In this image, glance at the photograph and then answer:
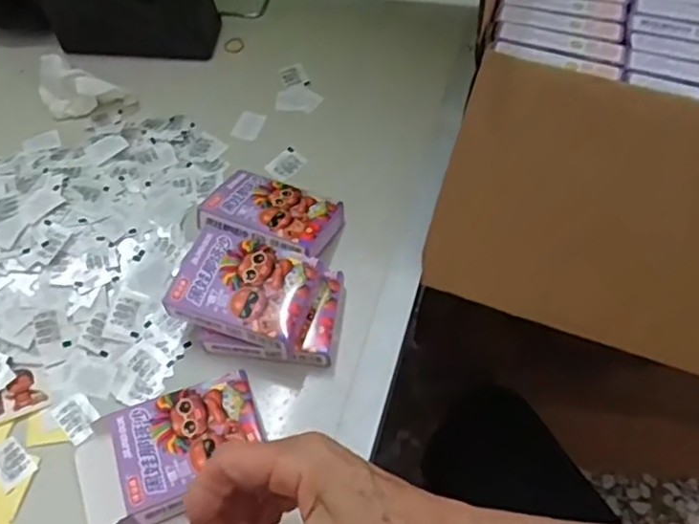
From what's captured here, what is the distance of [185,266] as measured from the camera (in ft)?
1.377

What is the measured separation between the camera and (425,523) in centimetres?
27.1

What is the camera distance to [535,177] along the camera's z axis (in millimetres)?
440

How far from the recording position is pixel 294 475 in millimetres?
277

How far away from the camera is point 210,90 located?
1.880 feet

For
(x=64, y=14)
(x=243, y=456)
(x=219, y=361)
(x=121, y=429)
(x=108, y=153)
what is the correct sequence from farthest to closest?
1. (x=64, y=14)
2. (x=108, y=153)
3. (x=219, y=361)
4. (x=121, y=429)
5. (x=243, y=456)

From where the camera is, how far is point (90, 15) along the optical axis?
565 mm

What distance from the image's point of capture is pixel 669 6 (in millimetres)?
468

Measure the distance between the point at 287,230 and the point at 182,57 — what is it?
25.4cm

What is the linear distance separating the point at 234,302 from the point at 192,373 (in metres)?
0.066

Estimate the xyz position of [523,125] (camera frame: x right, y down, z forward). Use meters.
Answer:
(0.119, -0.093, 0.433)

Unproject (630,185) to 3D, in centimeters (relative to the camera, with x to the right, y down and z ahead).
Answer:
(17.2, -4.7, 39.2)

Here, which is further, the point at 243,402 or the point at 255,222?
the point at 255,222

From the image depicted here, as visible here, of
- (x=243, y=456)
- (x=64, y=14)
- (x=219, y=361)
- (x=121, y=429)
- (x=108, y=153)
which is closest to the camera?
(x=243, y=456)

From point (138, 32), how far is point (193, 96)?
0.270 feet

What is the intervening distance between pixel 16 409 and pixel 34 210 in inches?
5.71

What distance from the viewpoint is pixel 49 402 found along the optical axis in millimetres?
416

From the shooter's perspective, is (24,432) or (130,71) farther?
(130,71)

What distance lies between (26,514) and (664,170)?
0.439 meters

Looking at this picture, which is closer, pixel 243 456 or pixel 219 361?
pixel 243 456

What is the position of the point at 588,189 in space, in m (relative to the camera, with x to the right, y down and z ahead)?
(0.154, -0.047, 0.411)

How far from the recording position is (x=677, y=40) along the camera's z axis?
45.5 centimetres

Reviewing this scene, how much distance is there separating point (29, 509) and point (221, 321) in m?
0.166
